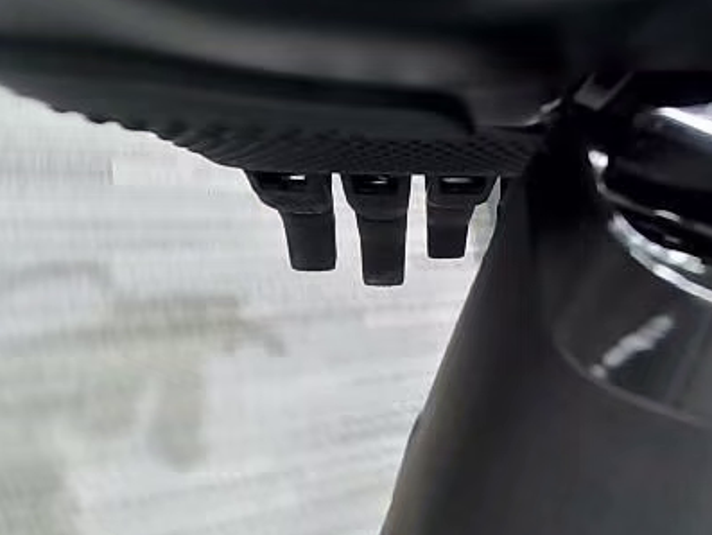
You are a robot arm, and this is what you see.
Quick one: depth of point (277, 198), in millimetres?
141
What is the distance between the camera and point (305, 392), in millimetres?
640
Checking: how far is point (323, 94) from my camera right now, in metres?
0.07
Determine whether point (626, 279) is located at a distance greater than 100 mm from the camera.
No
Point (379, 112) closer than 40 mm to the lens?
No
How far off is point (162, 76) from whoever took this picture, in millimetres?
67
